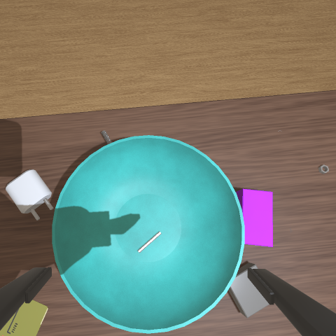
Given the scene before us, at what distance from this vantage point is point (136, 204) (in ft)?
1.071

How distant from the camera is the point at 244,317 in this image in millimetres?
312

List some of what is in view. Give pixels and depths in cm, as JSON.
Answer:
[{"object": "block", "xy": [257, 216], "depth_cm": 30.5}, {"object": "bowl", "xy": [131, 214], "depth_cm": 32.3}, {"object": "charger", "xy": [29, 193], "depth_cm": 30.1}, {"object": "nut", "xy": [326, 169], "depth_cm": 36.1}]

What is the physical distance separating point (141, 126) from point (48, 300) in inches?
9.30

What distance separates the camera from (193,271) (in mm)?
304

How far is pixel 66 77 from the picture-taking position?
4.108 ft

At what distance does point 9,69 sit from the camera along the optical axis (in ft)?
4.057

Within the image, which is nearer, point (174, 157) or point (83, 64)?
point (174, 157)

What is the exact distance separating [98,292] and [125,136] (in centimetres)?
18.7

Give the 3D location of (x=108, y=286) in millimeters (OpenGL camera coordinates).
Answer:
(-64, -128, -288)

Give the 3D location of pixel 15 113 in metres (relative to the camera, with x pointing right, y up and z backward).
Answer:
(-0.703, 0.250, -1.189)

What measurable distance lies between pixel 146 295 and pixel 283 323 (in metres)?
0.158

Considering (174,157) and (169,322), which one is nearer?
(169,322)

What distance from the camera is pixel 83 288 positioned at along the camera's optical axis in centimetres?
26.7

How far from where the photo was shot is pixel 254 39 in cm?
138.5

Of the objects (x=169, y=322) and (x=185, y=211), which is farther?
(x=185, y=211)

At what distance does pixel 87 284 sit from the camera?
276 millimetres

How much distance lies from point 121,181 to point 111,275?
0.107 m
